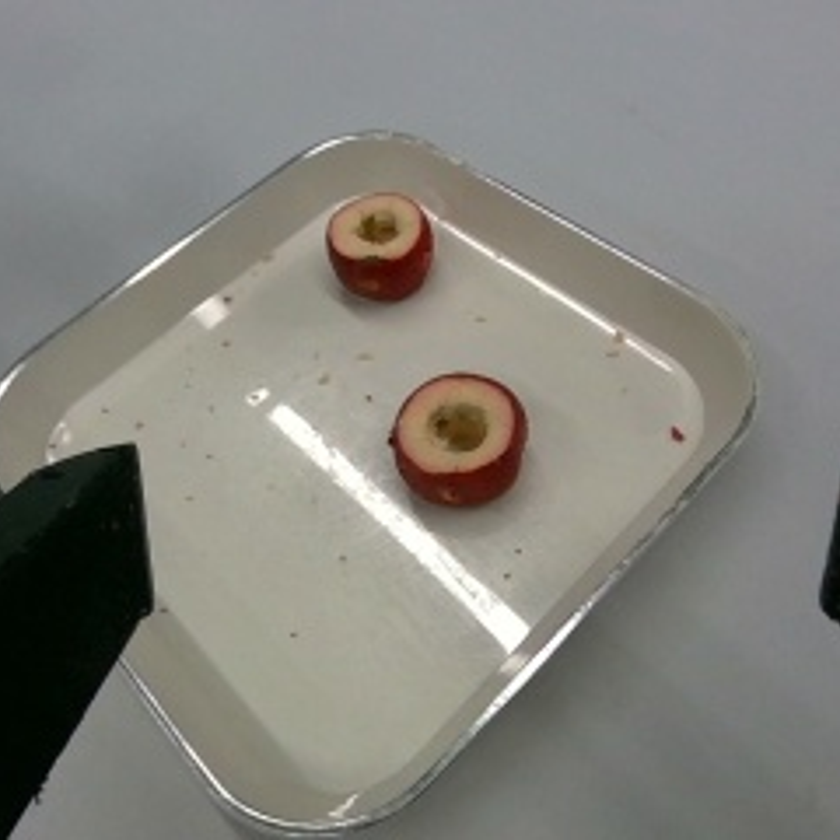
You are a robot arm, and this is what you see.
Operator: From the fruit at column 460, row 432 to the tray at column 362, row 617: what is the 3D move in camera-relative left/right, up/down and forward/back?
Robot: left by 2.2 cm, down by 4.1 cm, back by 0.3 cm
Operator: Please say whether the fruit at column 460, row 432 is narrow enough for gripper fingers that open to 1 cm. Write 1 for yes and 0 for no.
Robot: 0
